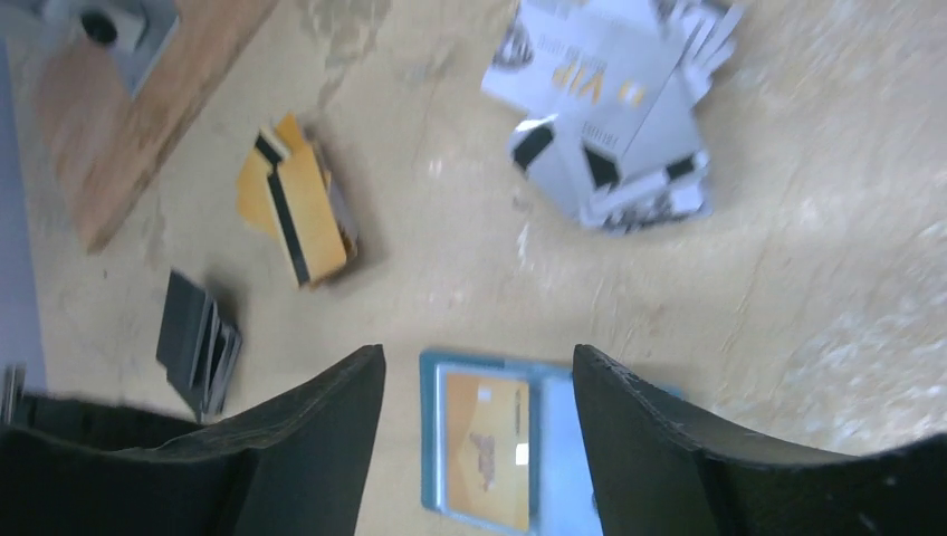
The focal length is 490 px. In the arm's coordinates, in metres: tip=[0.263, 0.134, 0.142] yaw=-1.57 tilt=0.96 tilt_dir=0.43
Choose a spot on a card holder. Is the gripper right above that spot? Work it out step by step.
Card holder: pixel (436, 447)
Going straight down, the gripper lands at: (599, 330)
Offset right in the image ≈ -0.101 m
Offset up in the image ≈ -0.077 m
Image right, in the arm's axes = (cos(yaw), sin(yaw)) = (cos(-1.57), sin(-1.57)) = (0.001, -1.000)
Image up, in the arm's axes = (-sin(yaw), cos(yaw)) = (1.000, 0.001)
Move = offset right × image right + offset up × image up = -0.101 × (0.001, -1.000) + (-0.077) × (1.000, 0.001) = (-0.077, 0.101) m
New position = tip + move = (0.263, 0.134) + (-0.077, 0.101) = (0.186, 0.235) m
Distance to move = √((-0.077)² + 0.101²) = 0.127 m
Lined up (within 0.02 m)? 0.127 ≥ 0.02, so no
